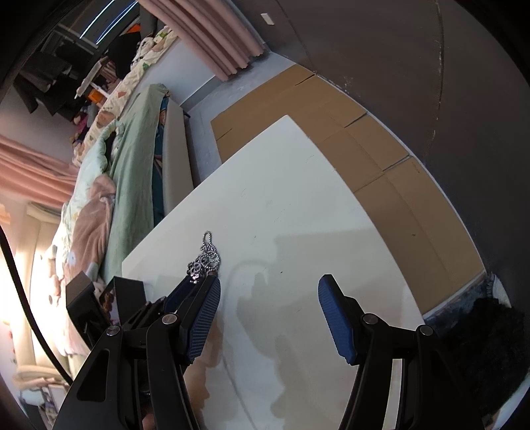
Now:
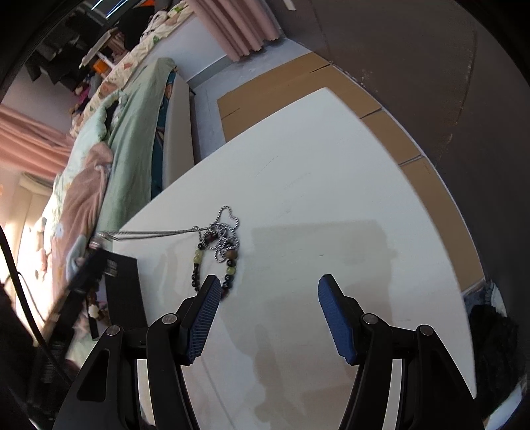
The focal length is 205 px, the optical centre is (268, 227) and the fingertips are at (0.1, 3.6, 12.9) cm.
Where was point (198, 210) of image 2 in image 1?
[197, 232]
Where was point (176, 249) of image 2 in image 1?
[178, 271]
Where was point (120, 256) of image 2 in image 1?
[128, 280]
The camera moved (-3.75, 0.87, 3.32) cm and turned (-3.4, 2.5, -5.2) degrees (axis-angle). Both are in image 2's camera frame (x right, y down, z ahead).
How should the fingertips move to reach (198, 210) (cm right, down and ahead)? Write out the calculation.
Same point in image 1: (197, 232)
Lens distortion: too large to triangulate
Depth by eye: about 22.9 cm
Right of the camera: about -8.1 cm
Down from the camera: about -2.0 cm
Offset = (right, down, depth) - fingertips = (-8.1, -2.0, 22.9) - (0.1, 3.6, 12.9) = (-8.2, -5.6, 10.0) cm
Between the fingers? no
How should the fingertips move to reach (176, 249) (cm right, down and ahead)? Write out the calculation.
Same point in image 1: (178, 271)
Lens distortion: too large to triangulate
Depth by eye: about 22.9 cm
Right of the camera: about -11.1 cm
Down from the camera: about 2.7 cm
Offset = (right, down, depth) - fingertips = (-11.1, 2.7, 22.9) - (0.1, 3.6, 12.9) = (-11.2, -0.9, 10.0) cm
Between the fingers? no
